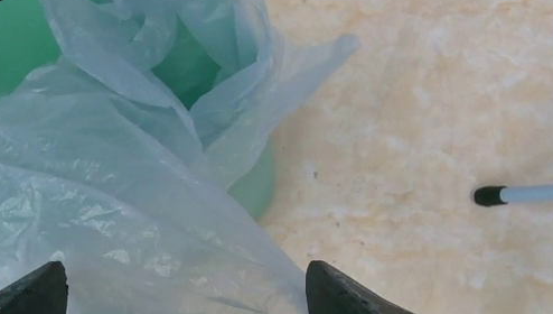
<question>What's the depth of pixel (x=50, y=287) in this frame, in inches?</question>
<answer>4.7</answer>
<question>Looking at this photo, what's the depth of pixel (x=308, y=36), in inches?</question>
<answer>22.2</answer>
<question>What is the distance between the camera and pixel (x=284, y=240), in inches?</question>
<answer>19.4</answer>
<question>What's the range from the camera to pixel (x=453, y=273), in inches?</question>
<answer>18.6</answer>
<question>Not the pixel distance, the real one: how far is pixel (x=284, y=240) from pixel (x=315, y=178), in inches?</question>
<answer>2.8</answer>
